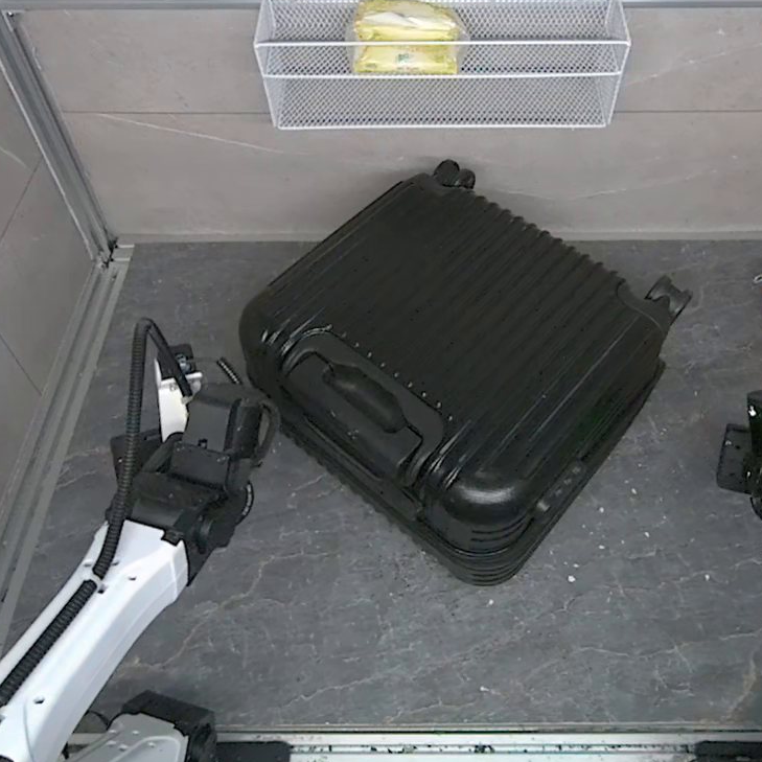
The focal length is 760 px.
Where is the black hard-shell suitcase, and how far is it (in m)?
(445, 359), 0.808 m
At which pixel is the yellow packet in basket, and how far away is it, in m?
(392, 35), 0.895 m
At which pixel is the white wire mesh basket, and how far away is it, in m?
(371, 59), 0.881 m
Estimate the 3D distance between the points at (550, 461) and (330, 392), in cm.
24.3
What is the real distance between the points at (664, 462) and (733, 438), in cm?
17.0
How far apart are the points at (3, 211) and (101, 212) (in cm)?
20.7
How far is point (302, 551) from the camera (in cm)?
90.7
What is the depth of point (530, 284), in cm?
88.0
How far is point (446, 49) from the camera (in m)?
0.900
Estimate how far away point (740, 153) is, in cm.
114.7
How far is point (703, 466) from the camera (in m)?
0.982
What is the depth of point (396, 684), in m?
0.818
